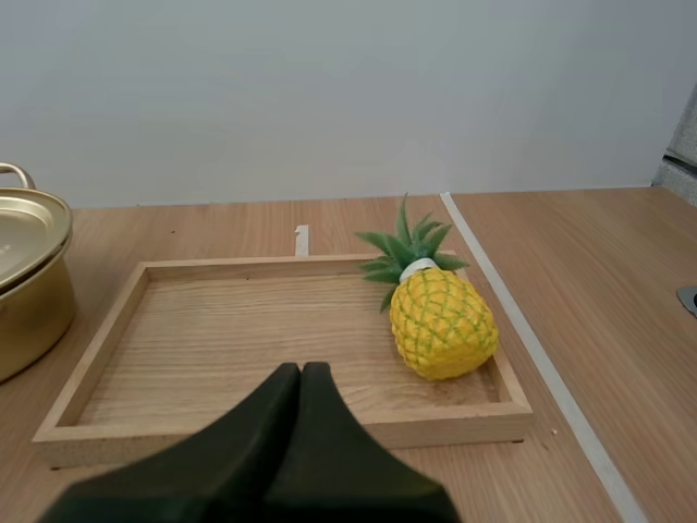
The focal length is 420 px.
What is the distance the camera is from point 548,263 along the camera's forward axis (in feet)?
1.250

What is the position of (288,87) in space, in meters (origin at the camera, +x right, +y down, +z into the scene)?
(-0.062, -0.175, 0.412)

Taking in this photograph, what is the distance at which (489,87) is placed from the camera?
1.408 feet

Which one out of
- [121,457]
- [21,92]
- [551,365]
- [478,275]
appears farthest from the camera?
[21,92]

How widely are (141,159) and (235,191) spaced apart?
0.101m

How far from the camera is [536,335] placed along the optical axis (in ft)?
1.004

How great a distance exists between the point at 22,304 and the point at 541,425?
1.046ft

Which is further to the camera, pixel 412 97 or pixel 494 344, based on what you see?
pixel 412 97

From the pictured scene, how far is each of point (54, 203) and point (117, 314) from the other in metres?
0.104

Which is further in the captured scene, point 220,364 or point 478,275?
point 478,275

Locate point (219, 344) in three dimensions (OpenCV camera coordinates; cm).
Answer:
(-9.0, 5.4, 28.7)

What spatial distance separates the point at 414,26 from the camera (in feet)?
1.283

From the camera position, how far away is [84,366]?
251 millimetres

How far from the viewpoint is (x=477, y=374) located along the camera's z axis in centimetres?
26.5

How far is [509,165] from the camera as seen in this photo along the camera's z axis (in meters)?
0.479

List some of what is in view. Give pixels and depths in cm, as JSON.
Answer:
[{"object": "pineapple", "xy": [441, 324], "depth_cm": 23.1}]

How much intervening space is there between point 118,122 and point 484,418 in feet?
1.393

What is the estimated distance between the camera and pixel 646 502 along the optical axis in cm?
21.0
